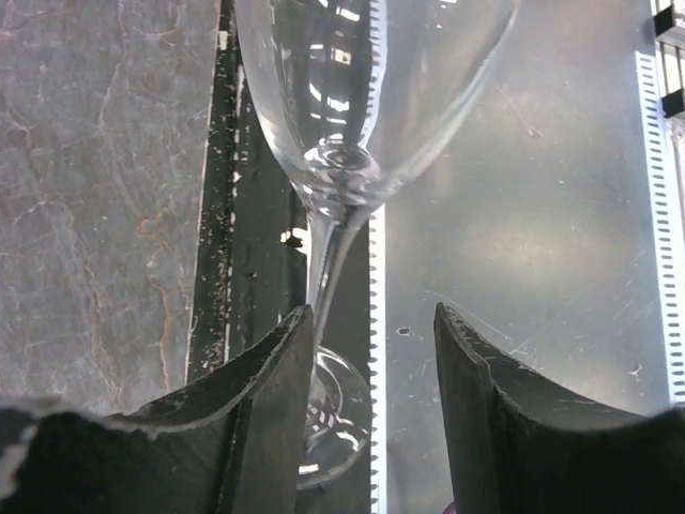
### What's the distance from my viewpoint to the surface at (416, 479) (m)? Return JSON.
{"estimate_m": 0.375}

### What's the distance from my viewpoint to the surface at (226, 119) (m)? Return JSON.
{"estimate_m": 0.378}

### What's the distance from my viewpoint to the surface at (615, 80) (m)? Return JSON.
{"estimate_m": 0.523}

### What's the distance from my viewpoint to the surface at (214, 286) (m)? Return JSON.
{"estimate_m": 0.356}

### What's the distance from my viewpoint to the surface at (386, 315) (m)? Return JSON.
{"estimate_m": 0.389}

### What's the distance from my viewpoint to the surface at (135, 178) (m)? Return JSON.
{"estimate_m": 0.350}

